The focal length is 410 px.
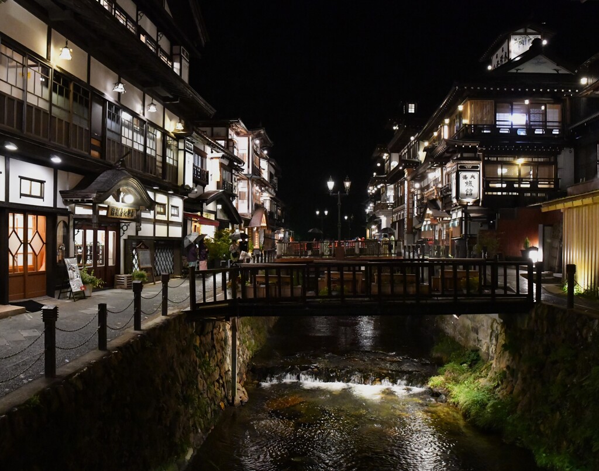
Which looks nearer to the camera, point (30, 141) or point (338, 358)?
point (30, 141)

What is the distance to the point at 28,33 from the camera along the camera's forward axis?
12.8 m

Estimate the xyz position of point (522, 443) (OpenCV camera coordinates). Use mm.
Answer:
(5794, 5413, 10664)

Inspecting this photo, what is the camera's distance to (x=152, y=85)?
20.5 meters

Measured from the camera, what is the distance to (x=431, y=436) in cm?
1174

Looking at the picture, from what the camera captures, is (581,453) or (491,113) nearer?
(581,453)

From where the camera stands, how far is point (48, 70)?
540 inches

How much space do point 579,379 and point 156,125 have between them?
827 inches

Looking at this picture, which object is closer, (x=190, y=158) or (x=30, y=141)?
(x=30, y=141)

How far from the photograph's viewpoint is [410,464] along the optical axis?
1038 centimetres

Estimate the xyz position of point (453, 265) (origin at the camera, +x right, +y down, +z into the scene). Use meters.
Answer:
(4.52, 0.88, 12.00)

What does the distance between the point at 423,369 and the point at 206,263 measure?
12.2m

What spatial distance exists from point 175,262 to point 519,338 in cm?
1868

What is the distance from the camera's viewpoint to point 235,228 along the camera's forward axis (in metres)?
38.2

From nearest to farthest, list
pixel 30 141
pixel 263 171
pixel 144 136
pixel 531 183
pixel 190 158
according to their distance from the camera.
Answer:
pixel 30 141
pixel 144 136
pixel 190 158
pixel 531 183
pixel 263 171

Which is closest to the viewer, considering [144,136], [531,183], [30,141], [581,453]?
[581,453]

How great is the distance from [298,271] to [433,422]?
20.4ft

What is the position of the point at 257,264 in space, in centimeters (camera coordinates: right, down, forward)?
(-129, 89, 1263)

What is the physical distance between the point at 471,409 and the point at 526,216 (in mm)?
21652

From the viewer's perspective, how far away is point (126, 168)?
18250mm

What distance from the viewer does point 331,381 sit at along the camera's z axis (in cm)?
1612

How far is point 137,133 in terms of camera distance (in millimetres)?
20047

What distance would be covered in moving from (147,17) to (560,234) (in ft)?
79.8
